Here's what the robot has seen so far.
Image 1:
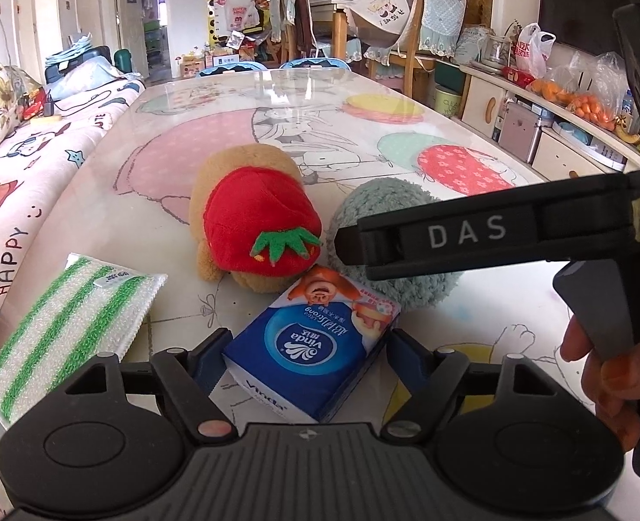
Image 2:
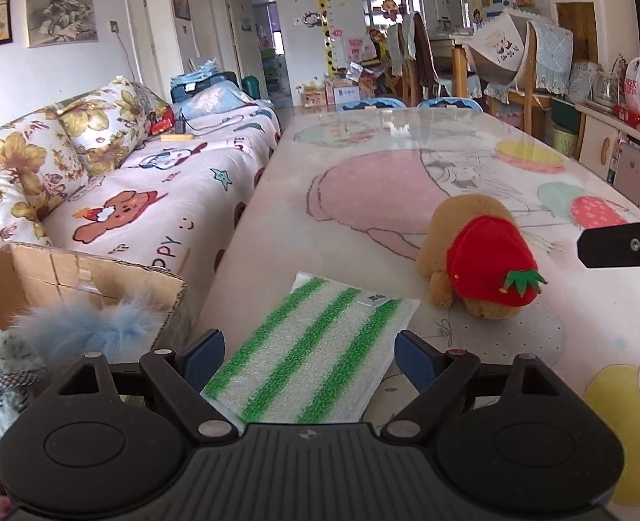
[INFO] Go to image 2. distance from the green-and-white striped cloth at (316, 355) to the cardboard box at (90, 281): 16.6 cm
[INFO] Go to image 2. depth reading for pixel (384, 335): 19.1 cm
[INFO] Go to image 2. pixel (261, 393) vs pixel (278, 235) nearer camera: pixel (261, 393)
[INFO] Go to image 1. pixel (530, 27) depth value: 90.4 cm
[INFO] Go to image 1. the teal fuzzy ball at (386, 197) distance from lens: 15.3 cm
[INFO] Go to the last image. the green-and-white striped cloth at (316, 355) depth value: 18.6 cm
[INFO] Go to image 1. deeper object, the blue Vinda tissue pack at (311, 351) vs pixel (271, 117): pixel (271, 117)
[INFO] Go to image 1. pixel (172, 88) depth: 60.7 cm
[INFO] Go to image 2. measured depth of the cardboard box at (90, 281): 18.8 cm
